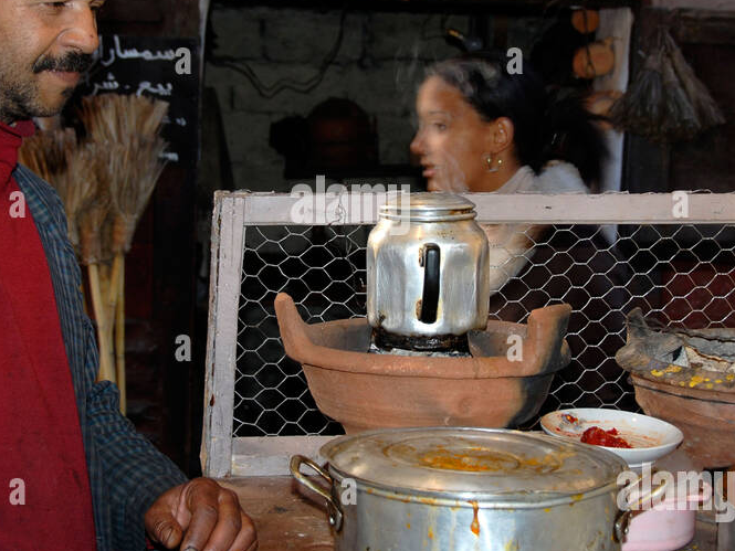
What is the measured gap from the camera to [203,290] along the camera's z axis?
5.17 metres

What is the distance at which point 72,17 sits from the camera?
6.19 feet

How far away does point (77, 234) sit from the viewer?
459cm

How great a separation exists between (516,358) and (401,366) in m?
0.23

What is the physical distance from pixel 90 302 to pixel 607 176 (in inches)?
106

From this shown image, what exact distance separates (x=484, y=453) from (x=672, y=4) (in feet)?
13.4

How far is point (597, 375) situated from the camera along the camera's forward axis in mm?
4561

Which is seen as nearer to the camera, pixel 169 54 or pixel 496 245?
pixel 496 245

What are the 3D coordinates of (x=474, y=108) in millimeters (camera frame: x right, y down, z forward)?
(427, -666, 4153)

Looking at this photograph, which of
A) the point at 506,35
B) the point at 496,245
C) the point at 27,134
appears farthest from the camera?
the point at 506,35

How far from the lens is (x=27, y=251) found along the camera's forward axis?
1999 mm

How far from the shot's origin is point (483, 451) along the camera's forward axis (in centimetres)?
171

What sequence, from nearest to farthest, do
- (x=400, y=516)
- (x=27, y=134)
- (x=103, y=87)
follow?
(x=400, y=516), (x=27, y=134), (x=103, y=87)

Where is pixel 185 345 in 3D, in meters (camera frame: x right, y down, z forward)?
(-0.85, 0.32, 4.86)

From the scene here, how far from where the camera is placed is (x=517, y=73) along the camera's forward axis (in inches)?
173

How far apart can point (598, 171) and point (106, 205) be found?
245 centimetres

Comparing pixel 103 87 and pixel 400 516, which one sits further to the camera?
pixel 103 87

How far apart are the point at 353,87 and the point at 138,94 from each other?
4.14 metres

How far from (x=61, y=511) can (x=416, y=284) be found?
2.54 feet

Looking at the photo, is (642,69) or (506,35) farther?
(506,35)

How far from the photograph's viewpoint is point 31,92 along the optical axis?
187 cm

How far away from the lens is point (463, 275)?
77.5 inches

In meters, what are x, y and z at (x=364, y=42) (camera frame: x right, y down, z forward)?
(-0.03, -1.95, 8.68)
